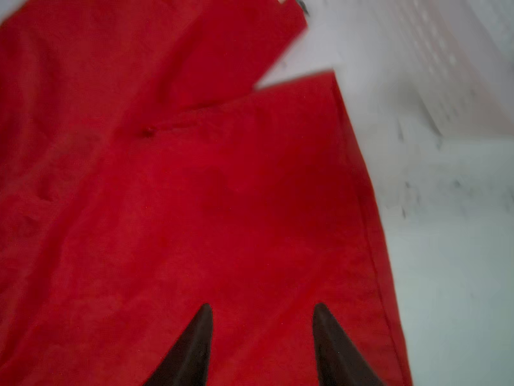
Prompt: How far is the white perforated basket at [483, 87] from where the picture was taken?
Response: 9.7 centimeters

Prompt: State the distance between the gripper fingertips and the cloth at [154, 189].
Response: 17.2 centimeters

Prompt: Is the gripper currently to the right of the white perforated basket at [483, 87], so that it must move left? (yes/no)
Response: no

Prompt: how far up or down should you move the gripper, in its own frame, to line up on the white perforated basket at [483, 87]?
Response: 8.2 centimeters up

